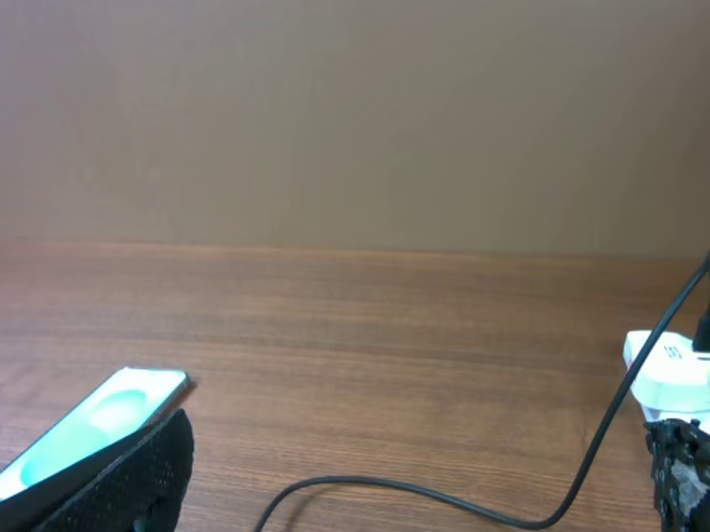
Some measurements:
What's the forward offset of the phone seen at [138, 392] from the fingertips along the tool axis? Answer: Still 23.2 cm.
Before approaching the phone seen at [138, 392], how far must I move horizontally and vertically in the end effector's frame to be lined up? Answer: Go 23.1 cm left and 18.1 cm down.
